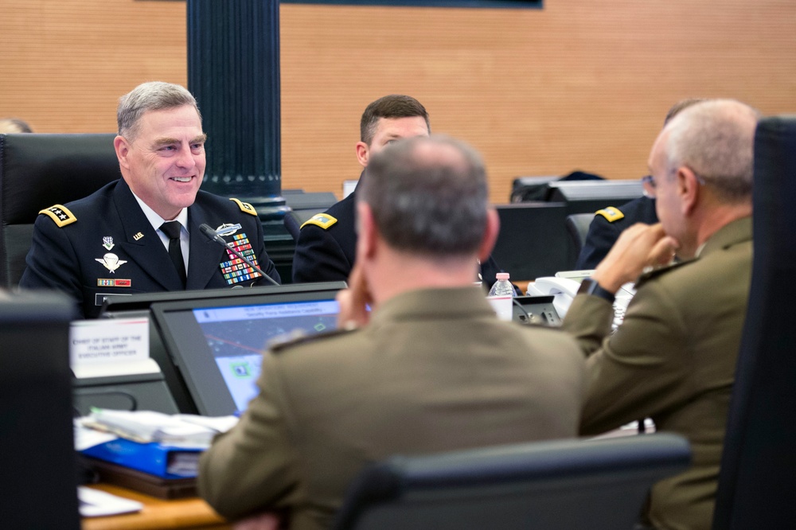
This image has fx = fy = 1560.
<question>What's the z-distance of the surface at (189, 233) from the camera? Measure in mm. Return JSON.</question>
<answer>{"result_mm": 4663}</answer>
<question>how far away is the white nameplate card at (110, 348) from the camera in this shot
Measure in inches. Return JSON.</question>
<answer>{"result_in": 135.3}</answer>
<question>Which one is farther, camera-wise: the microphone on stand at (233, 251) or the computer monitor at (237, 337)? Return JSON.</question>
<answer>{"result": "microphone on stand"}</answer>
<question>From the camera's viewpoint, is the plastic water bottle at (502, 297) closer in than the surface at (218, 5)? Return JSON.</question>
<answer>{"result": true}</answer>
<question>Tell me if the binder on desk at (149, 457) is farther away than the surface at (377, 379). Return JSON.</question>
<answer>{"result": true}</answer>
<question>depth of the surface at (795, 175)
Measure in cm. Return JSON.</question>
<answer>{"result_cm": 306.9}</answer>
